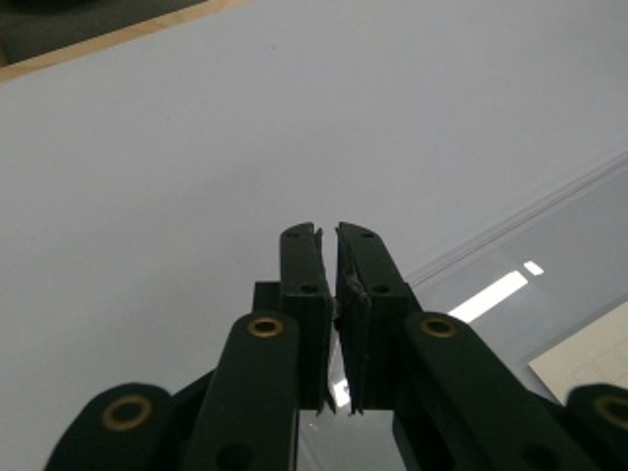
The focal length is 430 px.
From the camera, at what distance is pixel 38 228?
183 millimetres

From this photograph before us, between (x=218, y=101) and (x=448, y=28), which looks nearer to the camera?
(x=218, y=101)

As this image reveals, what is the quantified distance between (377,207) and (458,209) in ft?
0.118

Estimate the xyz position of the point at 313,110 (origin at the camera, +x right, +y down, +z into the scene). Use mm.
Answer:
(-1, -67, 230)

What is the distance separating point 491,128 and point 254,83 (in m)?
0.130

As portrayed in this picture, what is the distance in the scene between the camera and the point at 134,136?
21.6 centimetres

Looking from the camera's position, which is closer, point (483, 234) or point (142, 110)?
point (483, 234)

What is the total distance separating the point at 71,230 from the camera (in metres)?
0.183

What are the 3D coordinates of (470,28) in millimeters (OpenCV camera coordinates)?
(99, -132, 277)

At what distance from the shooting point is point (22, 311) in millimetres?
161

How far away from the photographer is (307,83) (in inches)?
9.55

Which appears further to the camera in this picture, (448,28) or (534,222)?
(448,28)

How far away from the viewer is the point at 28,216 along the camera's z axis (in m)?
0.186

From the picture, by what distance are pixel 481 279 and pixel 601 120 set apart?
0.124m

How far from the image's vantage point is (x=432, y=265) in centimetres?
17.9

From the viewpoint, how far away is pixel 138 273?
172 millimetres

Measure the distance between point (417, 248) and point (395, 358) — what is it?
0.356 ft
